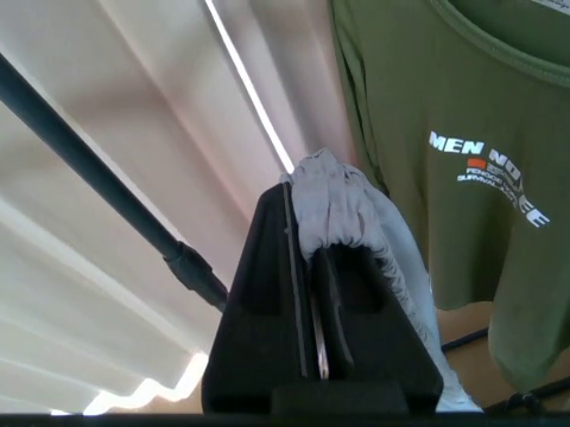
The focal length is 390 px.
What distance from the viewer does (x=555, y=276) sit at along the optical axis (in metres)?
0.371

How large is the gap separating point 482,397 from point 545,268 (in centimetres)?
71.4

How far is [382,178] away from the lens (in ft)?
1.710

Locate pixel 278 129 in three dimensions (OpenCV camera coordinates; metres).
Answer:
(-0.011, -0.124, 0.571)

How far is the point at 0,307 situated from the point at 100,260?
0.235 m

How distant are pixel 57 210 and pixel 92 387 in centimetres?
73.0

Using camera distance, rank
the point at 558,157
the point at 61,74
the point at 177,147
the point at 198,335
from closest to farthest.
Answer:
the point at 558,157 → the point at 61,74 → the point at 177,147 → the point at 198,335

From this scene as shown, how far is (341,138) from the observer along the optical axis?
0.619m

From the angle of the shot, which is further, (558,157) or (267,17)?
(267,17)

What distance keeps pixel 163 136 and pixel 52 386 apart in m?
0.859

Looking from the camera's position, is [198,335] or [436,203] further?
[198,335]

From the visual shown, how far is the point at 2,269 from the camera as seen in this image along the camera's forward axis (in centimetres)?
64.0

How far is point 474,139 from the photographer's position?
372mm

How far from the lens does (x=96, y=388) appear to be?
1.083 meters

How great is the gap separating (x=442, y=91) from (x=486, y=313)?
85.1 cm

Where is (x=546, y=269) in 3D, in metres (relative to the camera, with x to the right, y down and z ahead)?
(0.248, 0.054, 0.374)

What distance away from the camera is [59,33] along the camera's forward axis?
398 mm

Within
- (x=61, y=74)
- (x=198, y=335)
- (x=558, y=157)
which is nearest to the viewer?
(x=558, y=157)

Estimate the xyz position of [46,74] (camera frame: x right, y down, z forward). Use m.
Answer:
(-0.271, -0.159, 0.422)

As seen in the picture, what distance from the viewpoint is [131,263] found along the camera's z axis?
0.716 metres

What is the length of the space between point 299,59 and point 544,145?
298mm

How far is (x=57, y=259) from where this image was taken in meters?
0.660
